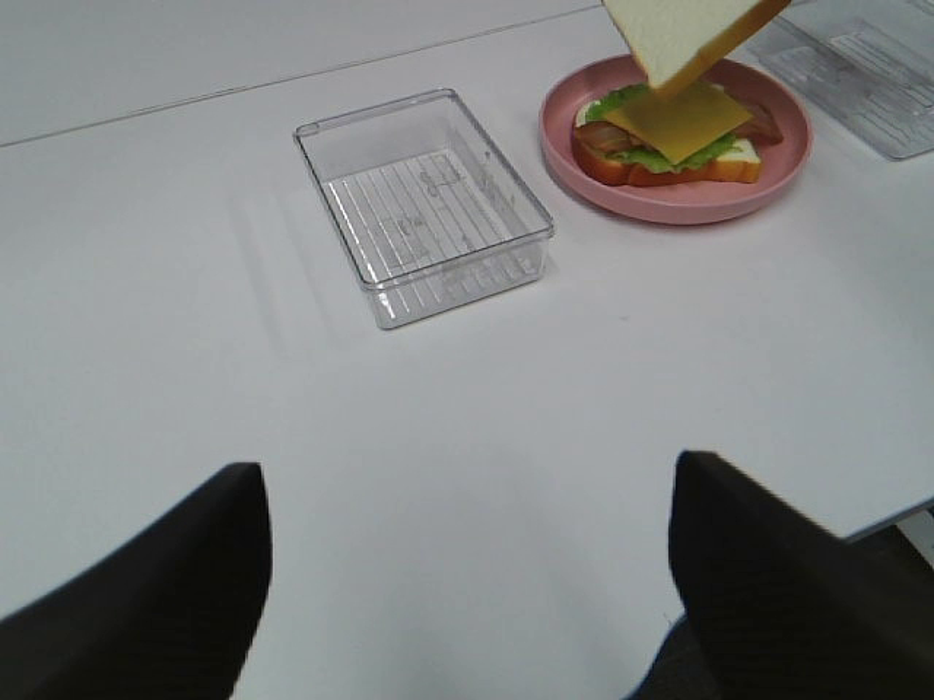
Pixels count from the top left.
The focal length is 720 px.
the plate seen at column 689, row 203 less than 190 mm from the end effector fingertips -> No.
